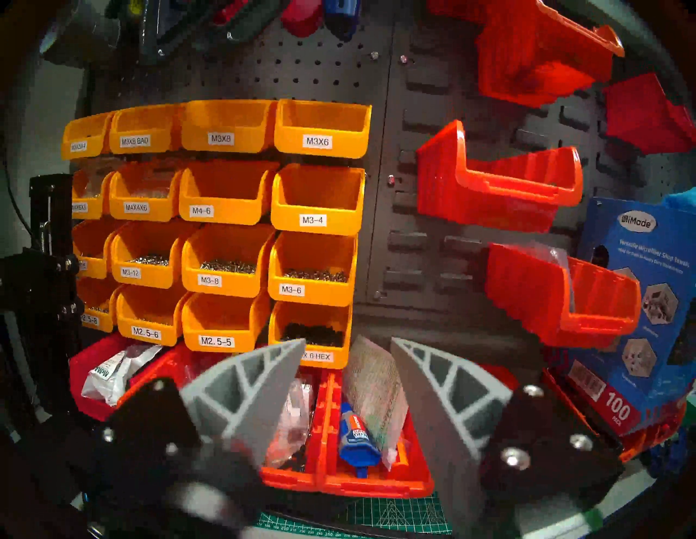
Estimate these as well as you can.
Q: Distance of the spot at pixel x=261, y=318 from the lens in cm?
A: 30.5
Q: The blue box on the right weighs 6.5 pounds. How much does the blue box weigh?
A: 6.5 pounds
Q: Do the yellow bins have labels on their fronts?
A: Yes, the yellow bins have labels on their fronts.
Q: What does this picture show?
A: A gripper with two grey fingers faces a dark pegboard wall holding rows of yellow bins and several larger red bins.
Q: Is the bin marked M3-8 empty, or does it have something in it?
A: It has small parts in it
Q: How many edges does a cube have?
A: A cube has twelve edges.
